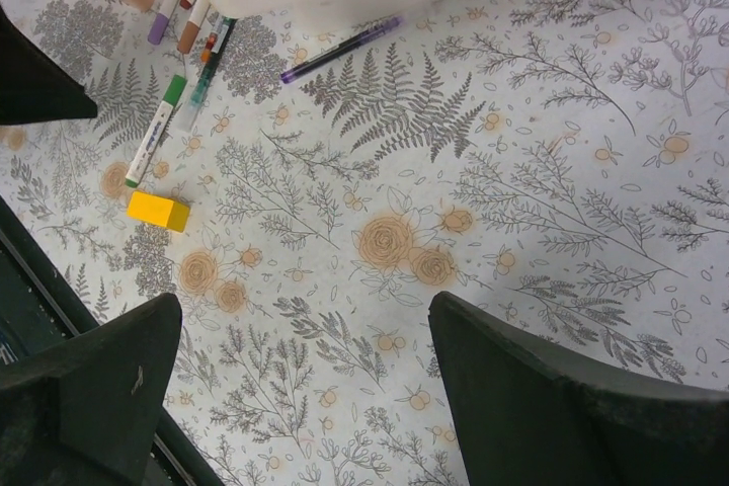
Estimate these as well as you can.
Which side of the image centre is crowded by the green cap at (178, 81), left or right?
Left.
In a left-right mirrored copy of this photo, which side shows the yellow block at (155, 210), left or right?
Right.
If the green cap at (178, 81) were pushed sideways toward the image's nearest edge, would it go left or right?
Left.
